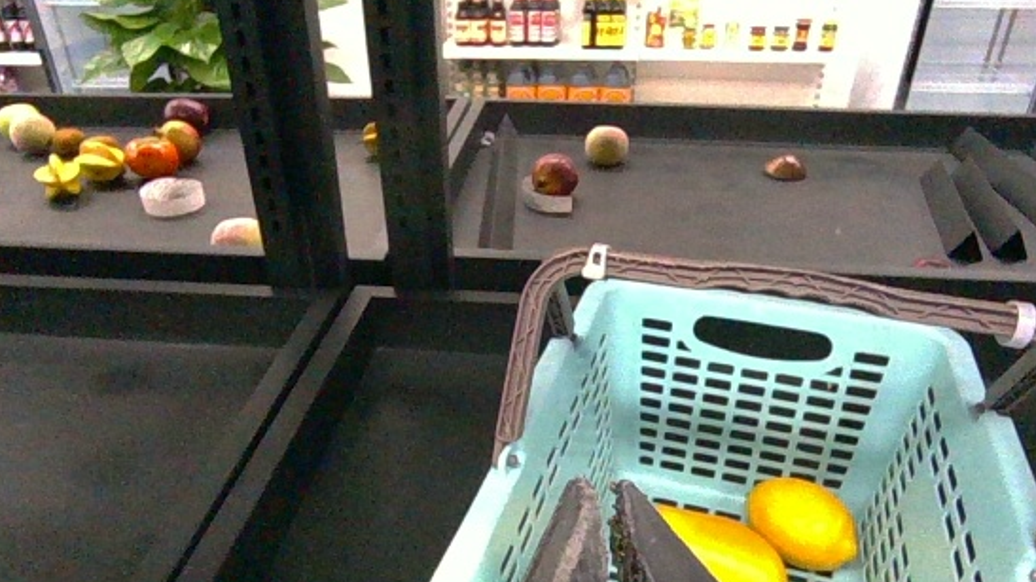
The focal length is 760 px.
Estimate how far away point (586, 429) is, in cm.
56.5
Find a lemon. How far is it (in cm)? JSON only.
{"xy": [809, 524], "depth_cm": 56.0}
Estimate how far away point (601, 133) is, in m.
1.43
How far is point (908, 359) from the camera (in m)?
0.56
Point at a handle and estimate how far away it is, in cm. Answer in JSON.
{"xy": [1002, 319], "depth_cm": 35.2}
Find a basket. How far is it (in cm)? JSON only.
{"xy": [686, 389], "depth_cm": 62.9}
